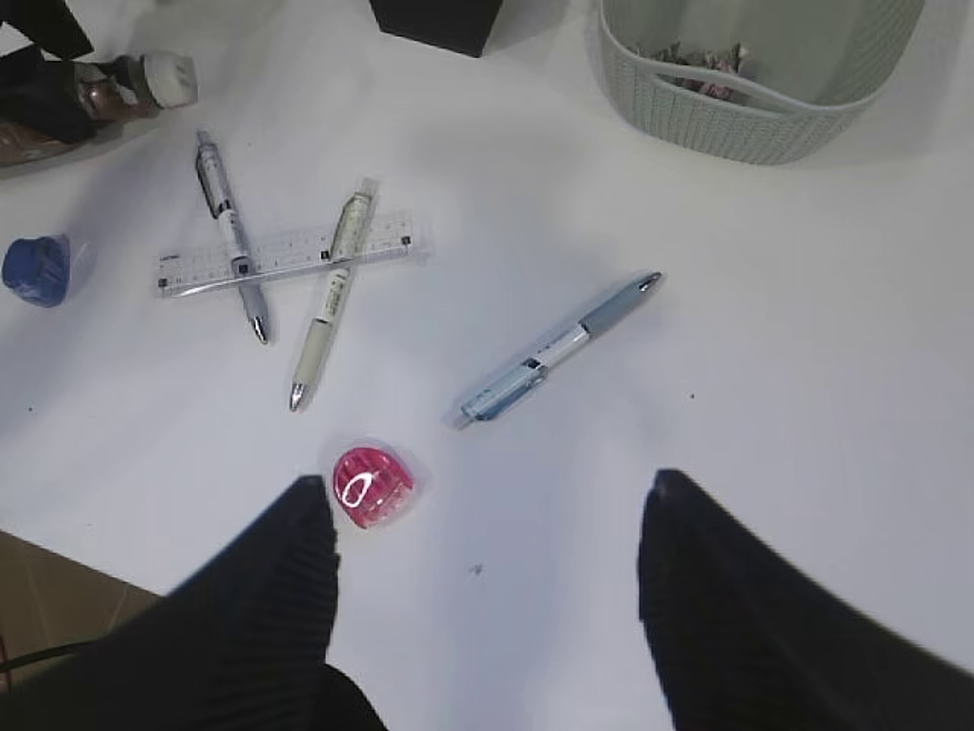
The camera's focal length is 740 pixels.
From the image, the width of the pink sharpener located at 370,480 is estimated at 0.038 m.
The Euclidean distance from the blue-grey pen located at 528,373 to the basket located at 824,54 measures 0.265 m.
